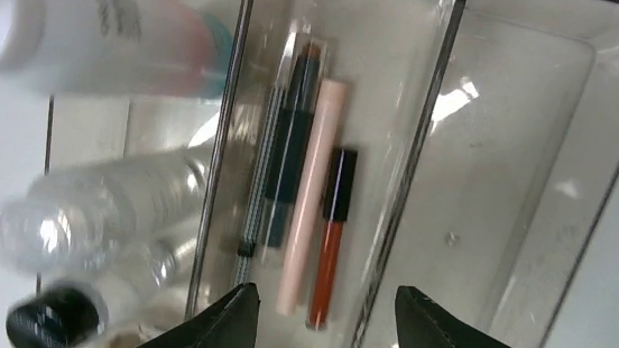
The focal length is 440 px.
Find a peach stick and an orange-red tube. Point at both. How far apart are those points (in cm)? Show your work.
Peach stick: pixel (308, 190), depth ≈ 23.2 cm
Orange-red tube: pixel (331, 240), depth ≈ 24.0 cm
Difference across the image ≈ 2.9 cm
Depth difference = 24.0 - 23.2 = 0.8 cm
Distance = sqrt(difference across the image^2 + depth difference^2) = sqrt(2.9^2 + 0.8^2) = 3.0 cm
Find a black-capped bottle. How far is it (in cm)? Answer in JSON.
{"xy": [52, 320], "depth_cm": 18.1}
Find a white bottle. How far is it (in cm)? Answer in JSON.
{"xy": [83, 23], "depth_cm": 11.8}
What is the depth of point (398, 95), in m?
0.227
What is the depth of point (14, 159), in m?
0.264
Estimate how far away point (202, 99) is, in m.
0.229
